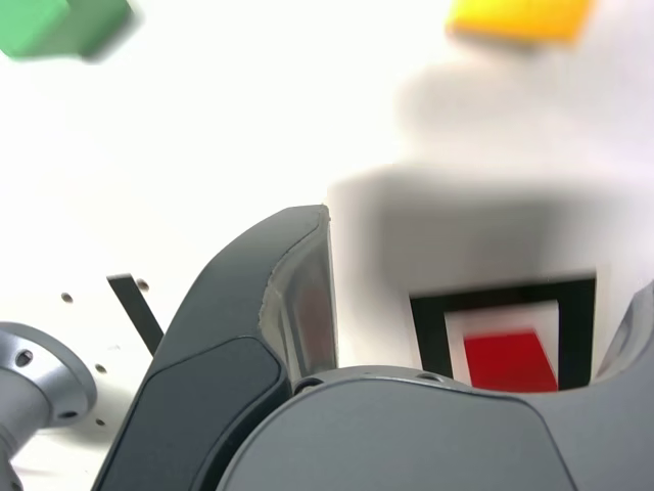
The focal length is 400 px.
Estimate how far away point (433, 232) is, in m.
0.21
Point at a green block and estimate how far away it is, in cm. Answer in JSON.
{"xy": [37, 28], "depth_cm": 15.3}
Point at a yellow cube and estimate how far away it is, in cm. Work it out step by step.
Pixel: (532, 20)
Endpoints: (449, 21), (582, 21)
Apparent size = 582 - 449 = 133 px
Physical size ≈ 4.8 cm
Depth = focal length · physical size / apparent size = 400 · 4.8 / 133 = 14.4 cm
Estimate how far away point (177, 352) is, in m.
0.08
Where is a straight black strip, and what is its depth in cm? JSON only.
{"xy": [124, 285], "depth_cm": 26.3}
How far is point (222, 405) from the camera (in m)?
0.07
